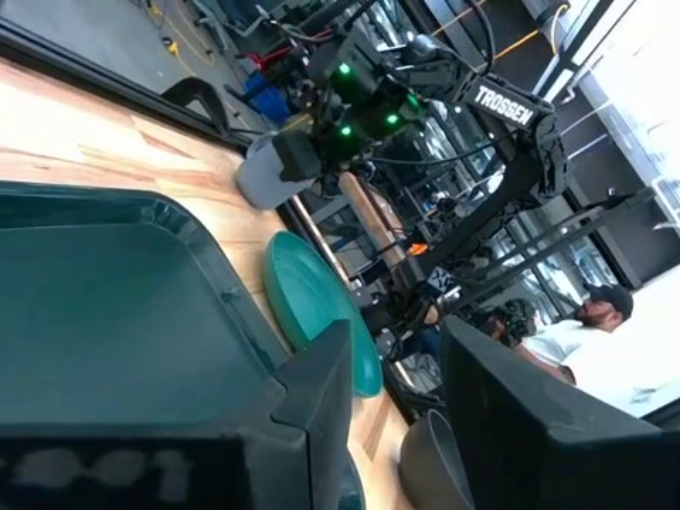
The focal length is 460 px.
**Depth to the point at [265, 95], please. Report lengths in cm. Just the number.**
538.1

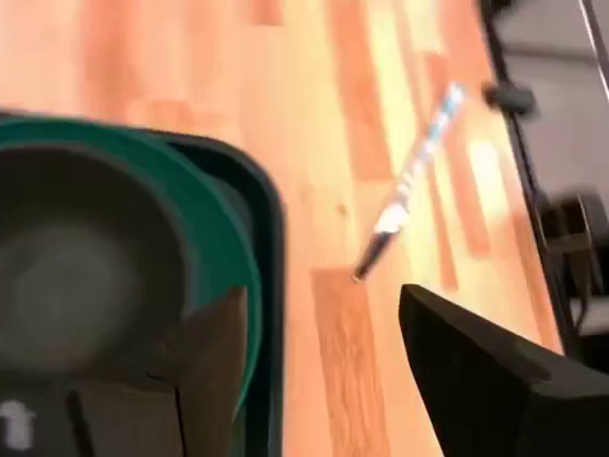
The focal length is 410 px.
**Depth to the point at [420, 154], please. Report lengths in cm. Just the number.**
40.3

